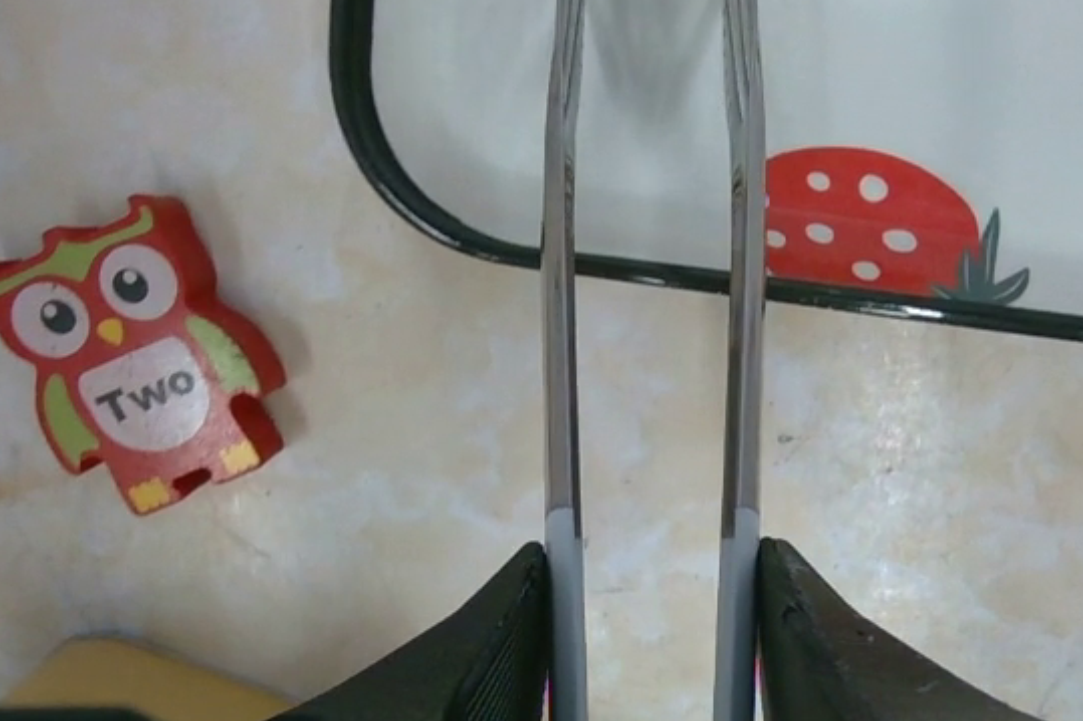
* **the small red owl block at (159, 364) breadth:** 51 millimeters
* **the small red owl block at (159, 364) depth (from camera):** 208 millimeters
